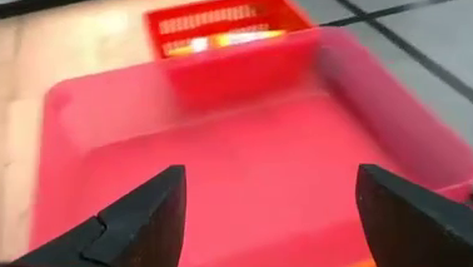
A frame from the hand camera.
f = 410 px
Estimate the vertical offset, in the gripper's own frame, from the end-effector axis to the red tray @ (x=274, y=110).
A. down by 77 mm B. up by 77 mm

A.

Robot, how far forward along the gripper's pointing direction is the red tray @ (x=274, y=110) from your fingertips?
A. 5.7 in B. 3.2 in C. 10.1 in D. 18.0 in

C.

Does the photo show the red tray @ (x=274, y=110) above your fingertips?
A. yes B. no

A.

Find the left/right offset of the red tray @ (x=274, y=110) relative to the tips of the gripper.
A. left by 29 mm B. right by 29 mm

B.

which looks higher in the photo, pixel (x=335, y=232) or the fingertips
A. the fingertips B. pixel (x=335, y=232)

A.

